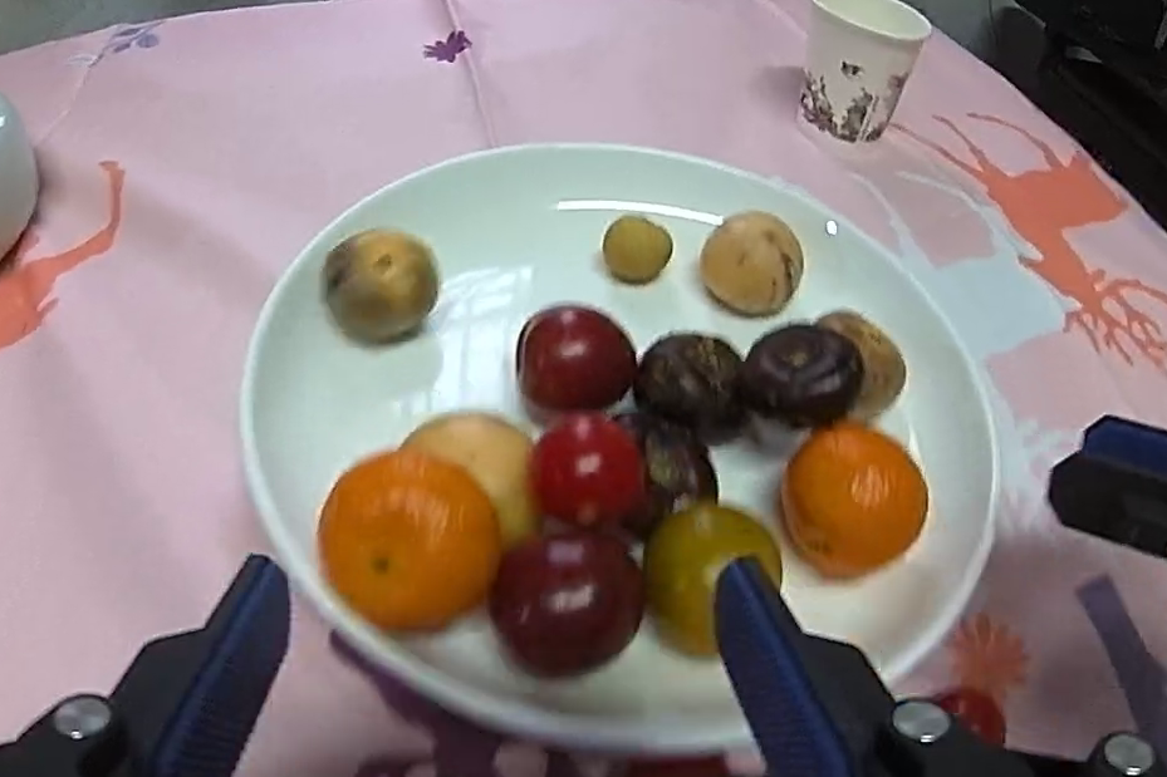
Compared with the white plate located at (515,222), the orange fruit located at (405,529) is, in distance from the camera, closer.
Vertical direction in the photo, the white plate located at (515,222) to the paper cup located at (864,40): up.
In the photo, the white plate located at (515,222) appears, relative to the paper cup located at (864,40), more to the left.
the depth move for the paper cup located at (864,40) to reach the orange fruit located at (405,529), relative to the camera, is closer
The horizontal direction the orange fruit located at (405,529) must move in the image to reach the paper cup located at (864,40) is right.
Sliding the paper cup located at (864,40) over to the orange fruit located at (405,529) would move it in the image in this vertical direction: down.
